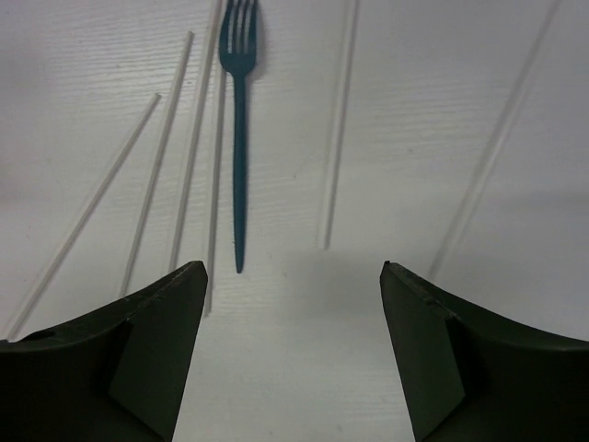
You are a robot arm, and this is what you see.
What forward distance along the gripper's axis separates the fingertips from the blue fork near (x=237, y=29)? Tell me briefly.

Approx. 0.143 m.

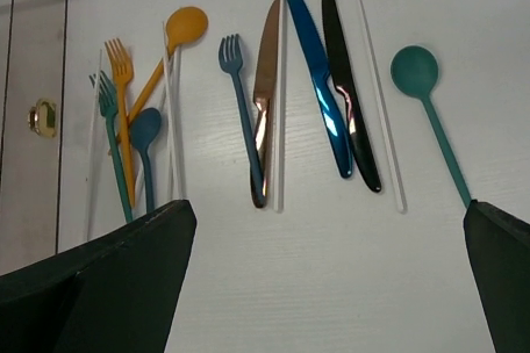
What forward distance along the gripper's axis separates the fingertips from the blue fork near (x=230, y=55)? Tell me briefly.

Approx. 0.279 m.

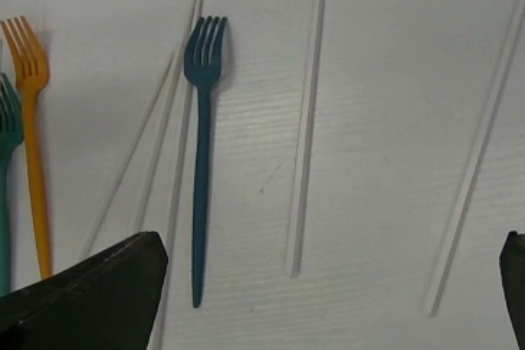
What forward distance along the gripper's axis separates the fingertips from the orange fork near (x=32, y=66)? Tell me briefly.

Approx. 0.204 m.

